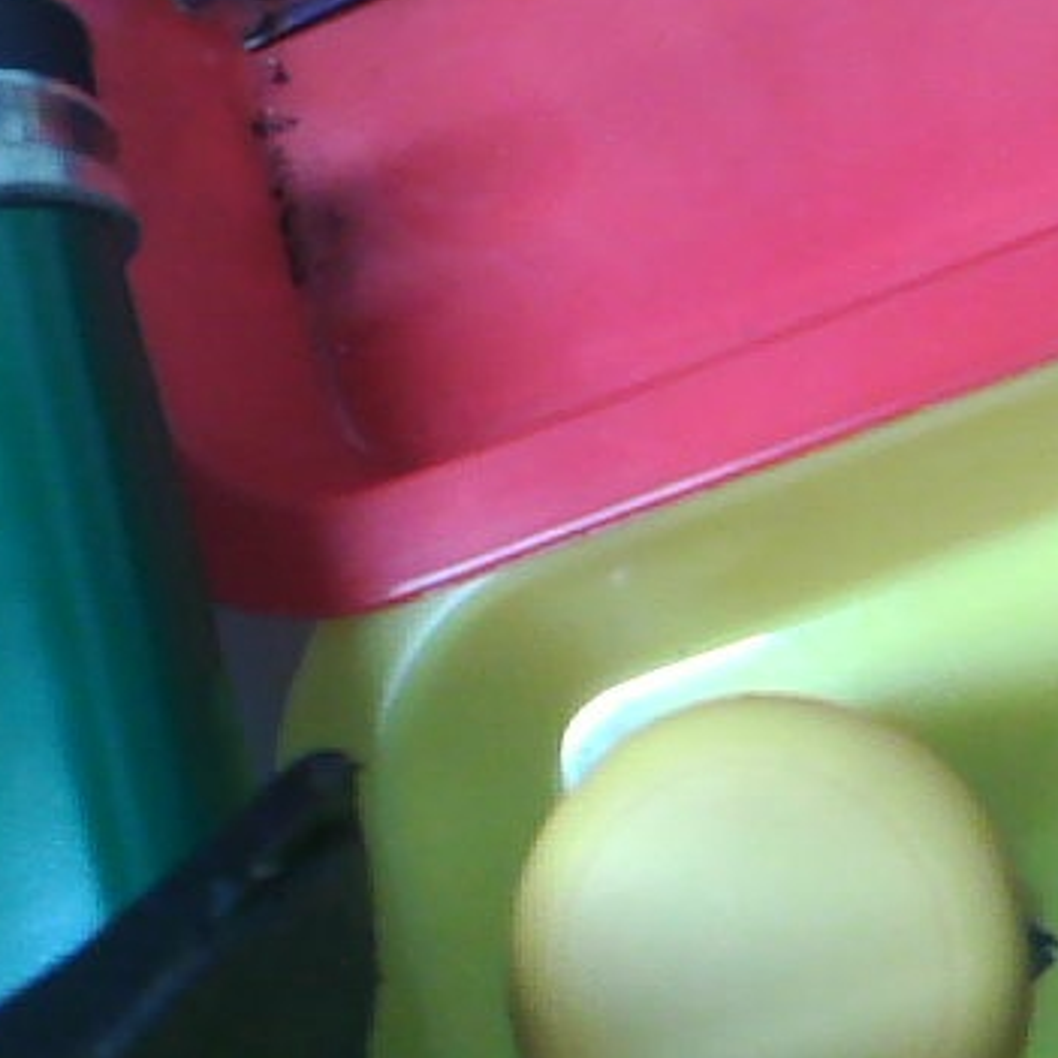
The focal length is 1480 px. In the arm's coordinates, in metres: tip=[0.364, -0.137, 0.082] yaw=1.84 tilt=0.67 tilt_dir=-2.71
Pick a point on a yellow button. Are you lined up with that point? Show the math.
Yellow button: at (776, 947)
Going straight down, the gripper lands at: (754, 854)
Gap right in the image: about 0.002 m
Gap up in the image: about -0.007 m
Image right, in the arm's axes = (cos(yaw), sin(yaw)) = (cos(1.84), sin(1.84)) = (-0.266, 0.964)
Image up, in the arm's axes = (-sin(yaw), cos(yaw)) = (-0.964, -0.266)
Move = gap right * image right + gap up * image up = 0.002 * (-0.266, 0.964) + (-0.007) * (-0.964, -0.266) = (0.006, 0.004) m
New position = tip + move = (0.364, -0.137) + (0.006, 0.004) = (0.370, -0.133) m
Length of the move = sqrt(0.006^2 + 0.004^2) = 0.007 m
Lined up (within 0.02 m)? 0.007 < 0.02, so yes
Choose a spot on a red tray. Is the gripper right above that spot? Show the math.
Red tray: at (969, 94)
Going straight down, the gripper lands at: (754, 854)
Gap right in the image: about 0.024 m
Gap up in the image: about 0.103 m
Image right, in the arm's axes = (cos(yaw), sin(yaw)) = (cos(1.84), sin(1.84)) = (-0.266, 0.964)
Image up, in the arm's axes = (-sin(yaw), cos(yaw)) = (-0.964, -0.266)
Move = gap right * image right + gap up * image up = 0.024 * (-0.266, 0.964) + 0.103 * (-0.964, -0.266) = (-0.106, -0.004) m
New position = tip + move = (0.364, -0.137) + (-0.106, -0.004) = (0.258, -0.141) m
Length of the move = sqrt((-0.106)^2 + (-0.004)^2) = 0.106 m
Lined up (within 0.02 m)? 0.106 >= 0.02, so no
